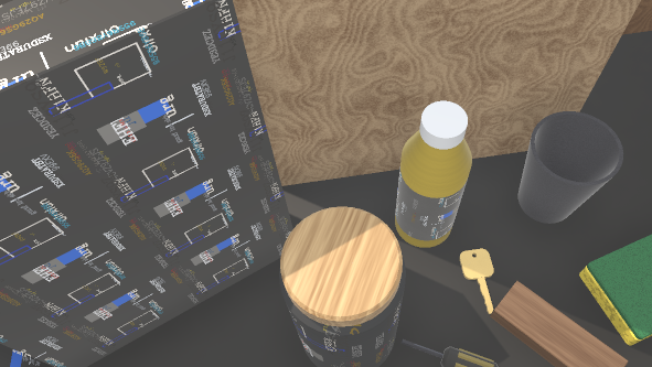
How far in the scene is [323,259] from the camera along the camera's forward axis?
0.318 metres

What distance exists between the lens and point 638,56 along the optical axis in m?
0.571

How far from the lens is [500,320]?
0.437 meters

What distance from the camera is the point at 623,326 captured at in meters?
0.423

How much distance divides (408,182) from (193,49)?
0.200 metres

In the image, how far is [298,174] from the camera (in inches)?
19.94

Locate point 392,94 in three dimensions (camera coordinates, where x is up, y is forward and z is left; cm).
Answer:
(6.8, 42.3, -5.1)

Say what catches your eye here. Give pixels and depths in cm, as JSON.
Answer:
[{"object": "jar", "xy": [343, 289], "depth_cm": 30.9}, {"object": "key", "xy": [478, 271], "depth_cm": 46.3}, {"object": "screwdriver", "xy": [463, 364], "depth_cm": 41.4}, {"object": "bottle", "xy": [433, 175], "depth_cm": 38.4}]

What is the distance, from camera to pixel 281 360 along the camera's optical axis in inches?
17.36

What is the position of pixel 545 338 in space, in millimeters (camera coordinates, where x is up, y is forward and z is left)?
(-118, 419, -166)

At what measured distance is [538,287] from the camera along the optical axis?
457 mm

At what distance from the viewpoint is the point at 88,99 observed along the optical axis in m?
0.248

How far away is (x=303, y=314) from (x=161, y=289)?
0.475 ft
